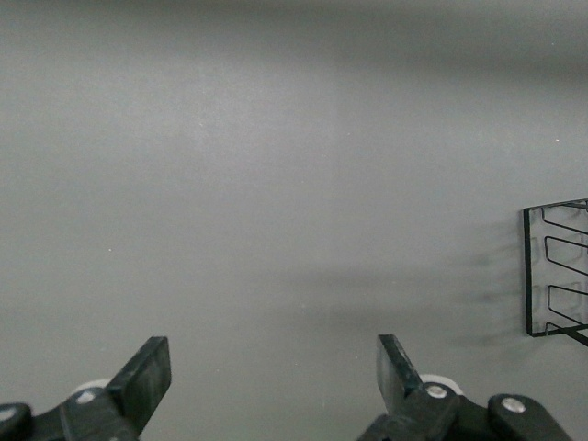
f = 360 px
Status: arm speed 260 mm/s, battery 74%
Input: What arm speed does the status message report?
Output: 260 mm/s
Input: Checking: how far is the surface at (90, 14) from my camera right now in millimeters? Use a full sentence.
Output: The distance between the lens and the surface at (90, 14) is 529 mm.
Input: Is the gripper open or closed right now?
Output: The gripper is open, with a wide gap between its two fingers.
Input: What's the camera's distance to the rack seen at (556, 270) in millimeters? Use a full sentence.
Output: The rack seen at (556, 270) appears at a camera distance of 606 mm.
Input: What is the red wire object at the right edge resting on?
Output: It's black, not red, and it's against a grey surface.
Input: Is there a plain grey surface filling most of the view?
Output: Yes, a plain grey surface fills most of the view.
Input: In this photo, does the surface at (238, 143) lie less than 800 mm from the point the shot was taken from?
Output: yes
Input: Quick one: depth of the surface at (62, 319) in millimeters? Use a full sentence.
Output: Looking through the camera, the surface at (62, 319) is about 583 mm away.
